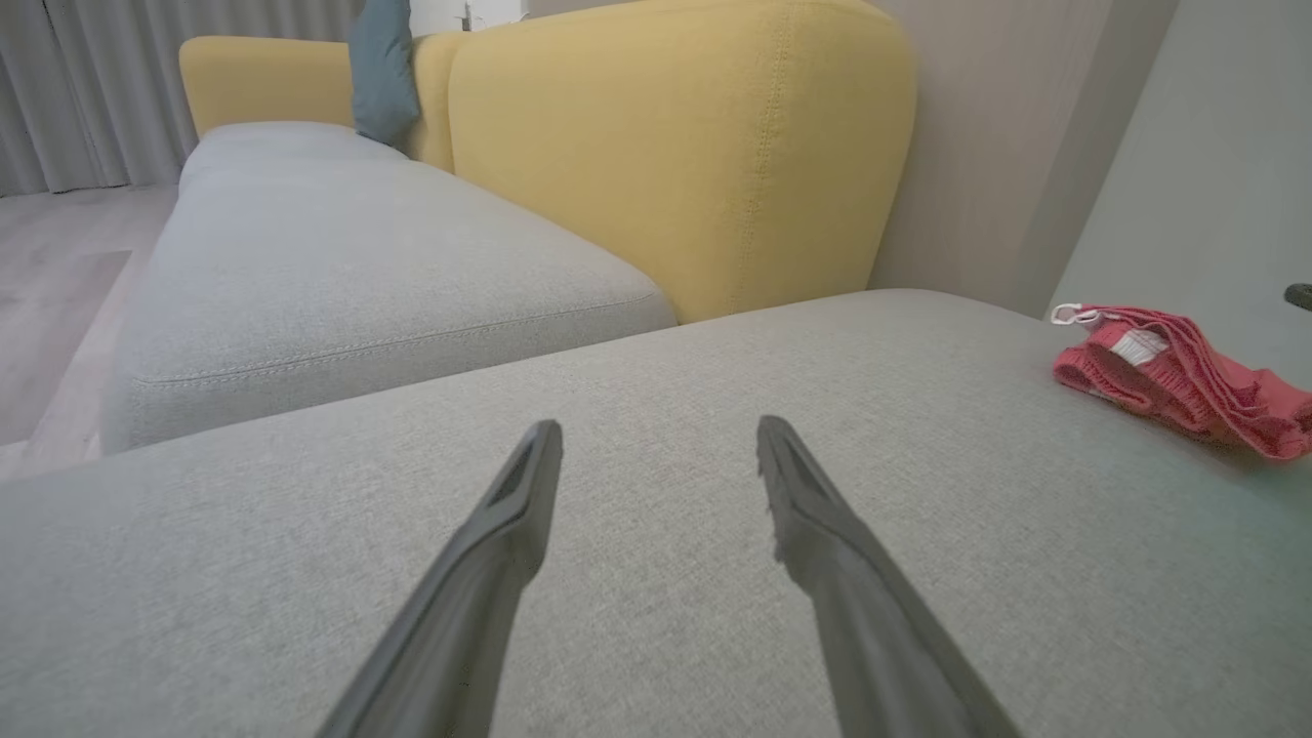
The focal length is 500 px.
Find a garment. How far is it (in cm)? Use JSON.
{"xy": [1178, 379], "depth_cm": 30.4}
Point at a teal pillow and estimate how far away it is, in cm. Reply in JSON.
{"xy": [381, 66], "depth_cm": 141.8}
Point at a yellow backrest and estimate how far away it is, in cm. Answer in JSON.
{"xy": [666, 153], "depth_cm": 64.5}
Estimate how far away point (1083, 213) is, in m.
0.73
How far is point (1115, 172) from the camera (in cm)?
71.6
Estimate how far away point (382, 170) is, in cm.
105.7
